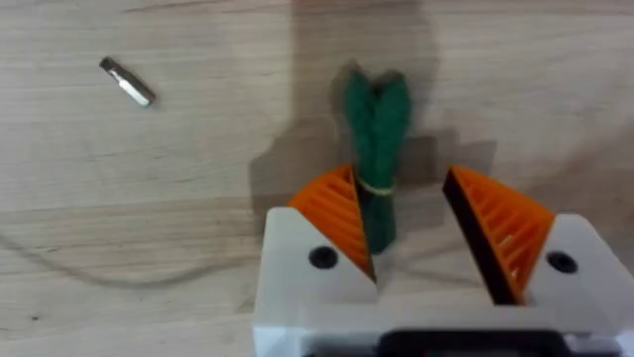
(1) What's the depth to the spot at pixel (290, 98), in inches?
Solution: approximately 6.2 in
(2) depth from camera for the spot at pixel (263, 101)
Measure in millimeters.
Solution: approximately 157 mm
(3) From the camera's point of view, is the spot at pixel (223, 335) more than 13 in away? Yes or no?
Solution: no
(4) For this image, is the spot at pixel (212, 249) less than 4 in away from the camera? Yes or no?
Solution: no
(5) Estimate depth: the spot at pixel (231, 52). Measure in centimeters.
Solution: approximately 14.7 cm
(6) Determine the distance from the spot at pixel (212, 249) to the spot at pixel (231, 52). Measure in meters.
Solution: approximately 0.097 m
